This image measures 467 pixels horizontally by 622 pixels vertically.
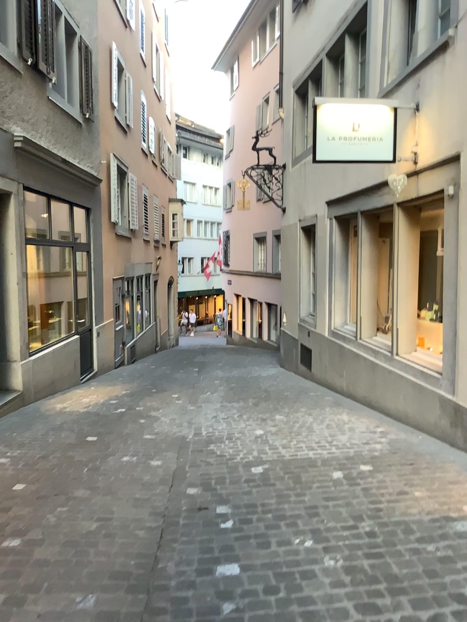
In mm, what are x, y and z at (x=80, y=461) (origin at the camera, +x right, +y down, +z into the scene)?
(-1210, 1253, 4094)

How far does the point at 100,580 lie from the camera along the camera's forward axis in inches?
93.7

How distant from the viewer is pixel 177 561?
2588 millimetres

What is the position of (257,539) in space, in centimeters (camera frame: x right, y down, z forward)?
(14, 128, 280)

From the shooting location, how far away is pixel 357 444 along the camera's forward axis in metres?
4.56

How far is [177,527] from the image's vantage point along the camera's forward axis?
9.75 feet

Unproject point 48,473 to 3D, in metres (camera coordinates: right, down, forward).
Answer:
(-1.35, 1.25, 3.79)

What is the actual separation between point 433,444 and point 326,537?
2094 millimetres

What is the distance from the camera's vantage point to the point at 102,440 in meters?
4.75

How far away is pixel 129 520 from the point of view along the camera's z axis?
3047mm

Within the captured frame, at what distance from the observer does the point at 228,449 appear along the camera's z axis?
4504mm

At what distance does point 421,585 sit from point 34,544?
6.30ft

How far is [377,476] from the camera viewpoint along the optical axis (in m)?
3.72

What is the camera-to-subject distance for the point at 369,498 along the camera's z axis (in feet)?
10.9

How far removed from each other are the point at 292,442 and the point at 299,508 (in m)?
1.48
